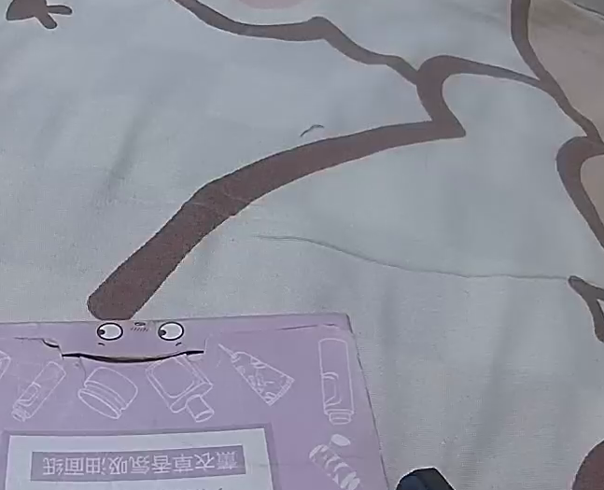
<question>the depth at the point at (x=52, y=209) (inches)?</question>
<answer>5.4</answer>
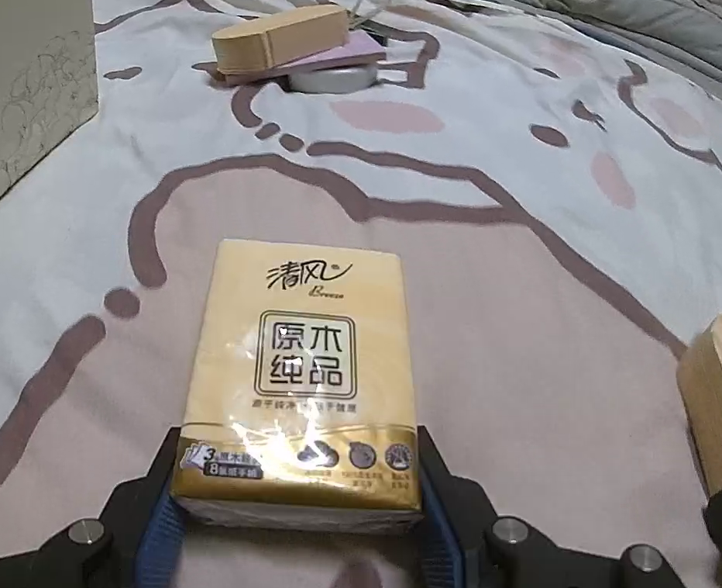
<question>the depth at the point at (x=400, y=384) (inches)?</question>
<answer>4.1</answer>
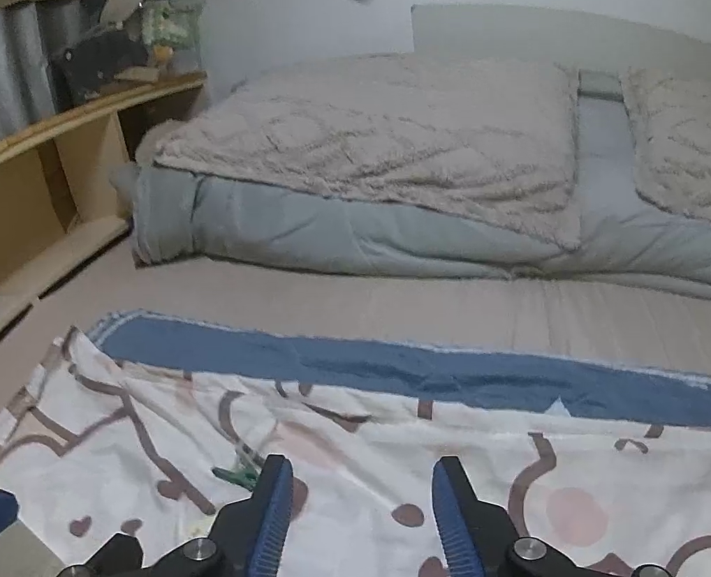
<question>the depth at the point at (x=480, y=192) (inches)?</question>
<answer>22.6</answer>
